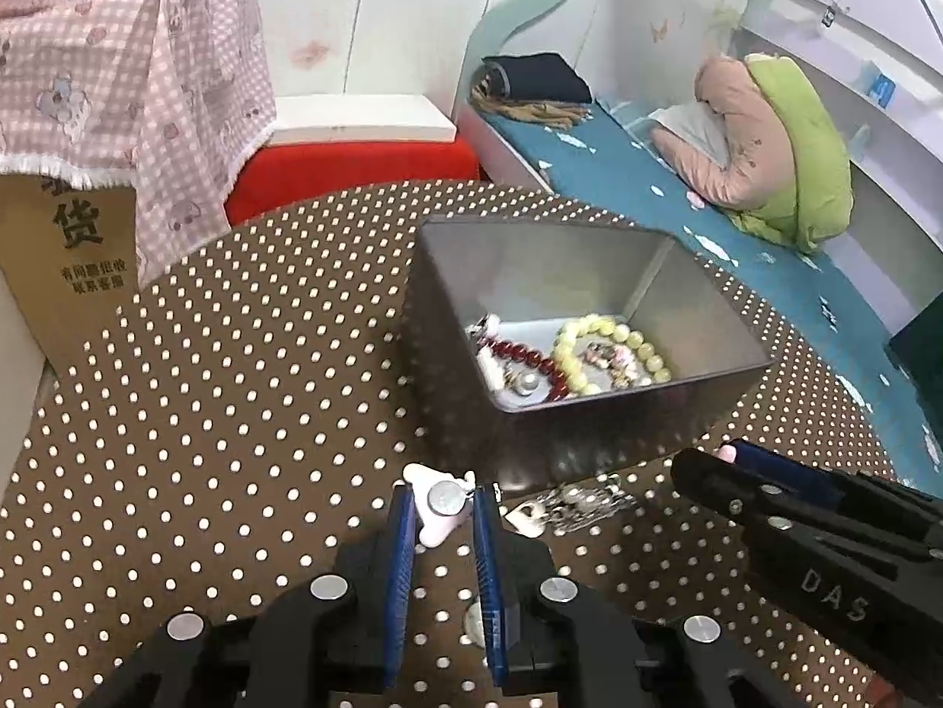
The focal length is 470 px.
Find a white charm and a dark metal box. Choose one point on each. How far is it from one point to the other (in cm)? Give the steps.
White charm: at (442, 498), depth ~ 12.2 cm
Dark metal box: at (535, 274), depth ~ 22.1 cm
Offset across the image ~ 9.3 cm
Depth offset = 22.1 - 12.2 = 9.9 cm
Total distance = sqrt(offset across the image**2 + depth offset**2) = sqrt(9.3**2 + 9.9**2) = 13.6 cm
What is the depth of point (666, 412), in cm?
17.1
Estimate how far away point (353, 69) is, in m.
1.24
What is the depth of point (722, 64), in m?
1.08
